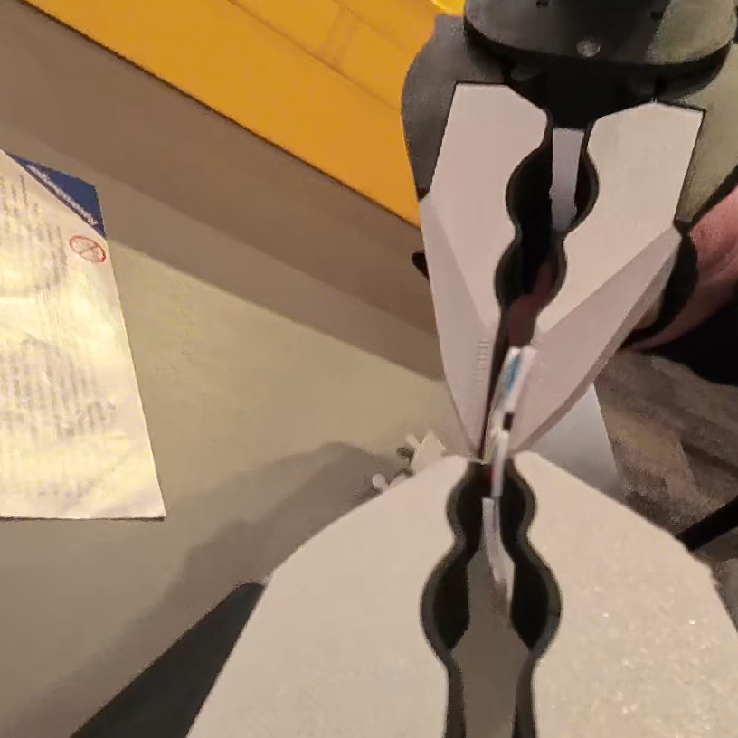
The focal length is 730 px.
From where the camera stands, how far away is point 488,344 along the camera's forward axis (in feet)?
0.499

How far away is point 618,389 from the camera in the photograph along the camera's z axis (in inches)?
79.75

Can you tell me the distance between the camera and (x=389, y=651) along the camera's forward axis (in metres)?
0.080

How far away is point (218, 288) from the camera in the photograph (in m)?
0.317

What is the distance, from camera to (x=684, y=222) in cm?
16.4

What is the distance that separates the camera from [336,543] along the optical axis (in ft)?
0.332

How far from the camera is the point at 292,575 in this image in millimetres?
95

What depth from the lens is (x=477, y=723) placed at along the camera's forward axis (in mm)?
228
